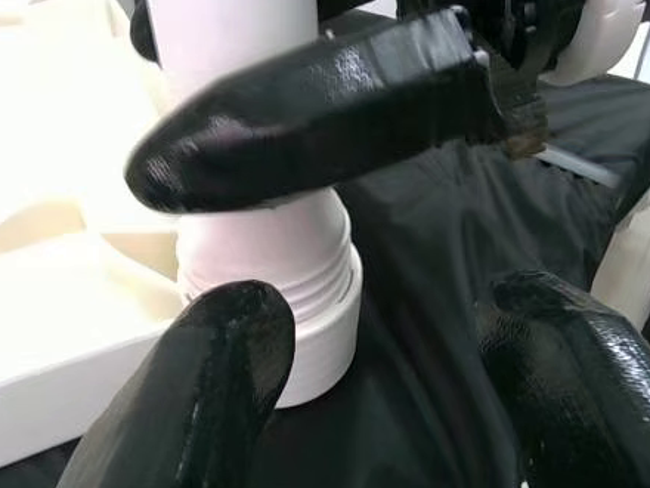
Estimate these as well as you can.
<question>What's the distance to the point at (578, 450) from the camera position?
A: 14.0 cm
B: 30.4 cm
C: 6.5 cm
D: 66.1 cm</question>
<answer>C: 6.5 cm</answer>
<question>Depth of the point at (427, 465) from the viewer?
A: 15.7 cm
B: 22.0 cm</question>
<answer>A: 15.7 cm</answer>
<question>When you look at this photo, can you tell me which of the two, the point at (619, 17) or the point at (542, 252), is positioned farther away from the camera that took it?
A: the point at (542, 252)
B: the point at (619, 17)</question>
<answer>A: the point at (542, 252)</answer>
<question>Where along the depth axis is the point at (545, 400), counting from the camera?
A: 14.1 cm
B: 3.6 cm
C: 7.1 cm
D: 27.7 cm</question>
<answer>C: 7.1 cm</answer>
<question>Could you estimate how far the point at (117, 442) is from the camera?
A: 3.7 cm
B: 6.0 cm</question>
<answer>B: 6.0 cm</answer>
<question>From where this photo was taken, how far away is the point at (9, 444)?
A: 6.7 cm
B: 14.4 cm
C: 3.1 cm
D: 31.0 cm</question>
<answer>B: 14.4 cm</answer>
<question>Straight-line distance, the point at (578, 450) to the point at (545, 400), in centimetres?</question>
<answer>0.8 cm.</answer>
